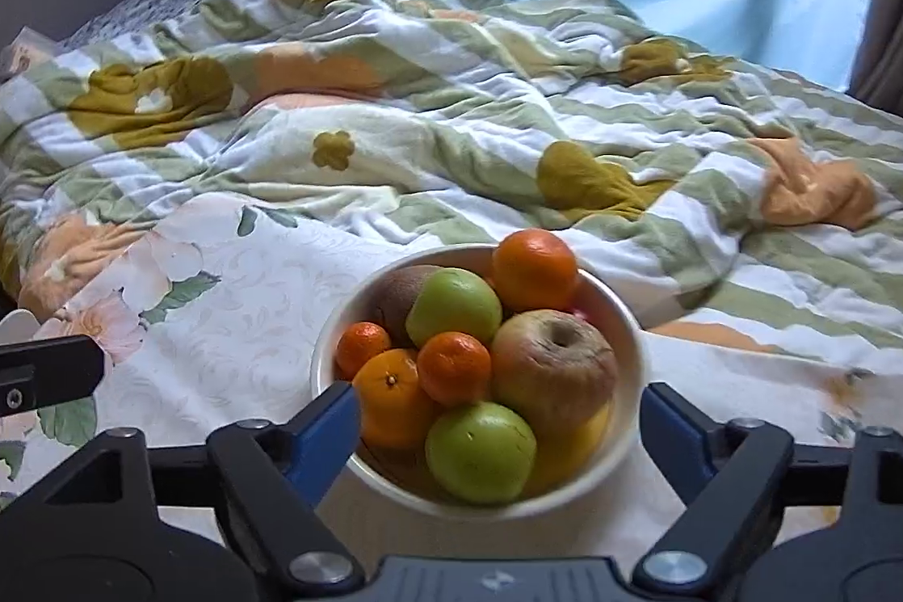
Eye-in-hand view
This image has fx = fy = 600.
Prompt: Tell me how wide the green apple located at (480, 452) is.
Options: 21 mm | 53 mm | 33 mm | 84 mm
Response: 53 mm

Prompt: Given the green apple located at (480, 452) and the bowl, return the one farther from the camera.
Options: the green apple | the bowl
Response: the bowl

